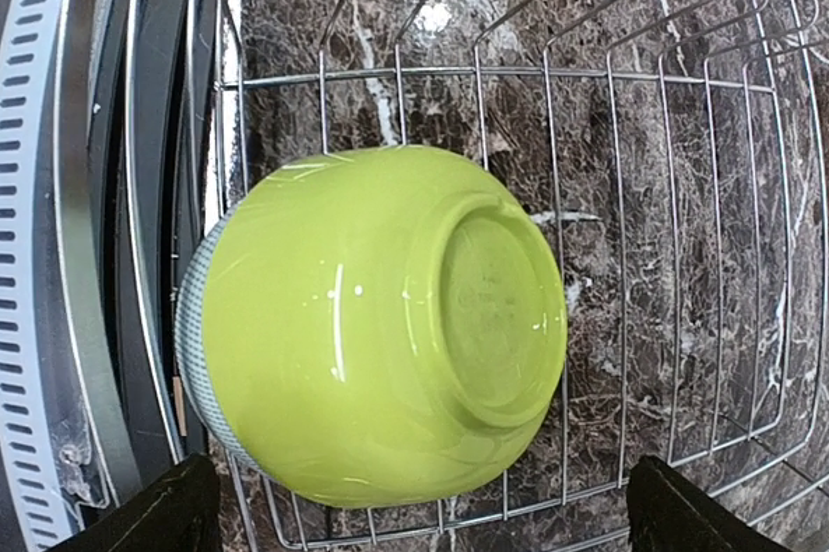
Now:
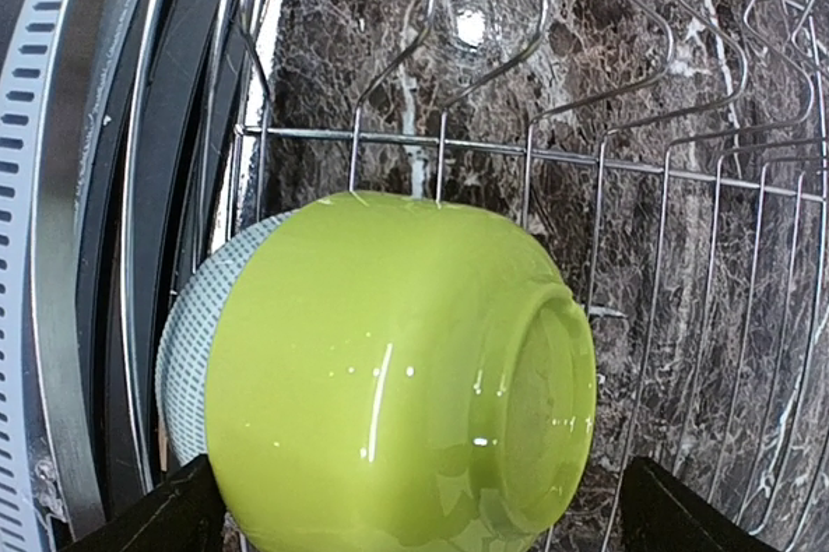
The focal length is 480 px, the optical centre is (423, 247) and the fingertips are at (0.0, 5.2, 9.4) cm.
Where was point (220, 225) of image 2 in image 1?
[212, 183]
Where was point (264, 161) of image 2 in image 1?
[244, 118]
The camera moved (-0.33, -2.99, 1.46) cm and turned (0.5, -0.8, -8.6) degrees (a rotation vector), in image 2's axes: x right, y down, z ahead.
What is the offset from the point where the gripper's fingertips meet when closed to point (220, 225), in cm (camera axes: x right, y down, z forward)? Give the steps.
Match in image 1: (212, 183)
Lens distortion: too large to triangulate
Depth by eye ≈ 17.6 cm
Right of the camera ≈ -7.9 cm
Down from the camera ≈ -0.8 cm
From the fingertips = (right, down, depth) − fingertips = (-7.9, -0.8, 17.6) − (0.0, 5.2, 9.4) = (-7.9, -6.0, 8.2) cm
Between the fingers? no
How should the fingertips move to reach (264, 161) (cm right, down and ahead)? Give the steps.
Match in image 1: (244, 118)
Lens distortion: too large to triangulate
Depth by eye ≈ 17.7 cm
Right of the camera ≈ -6.1 cm
Down from the camera ≈ -3.3 cm
From the fingertips = (right, down, depth) − fingertips = (-6.1, -3.3, 17.7) − (0.0, 5.2, 9.4) = (-6.1, -8.5, 8.3) cm
Between the fingers? no
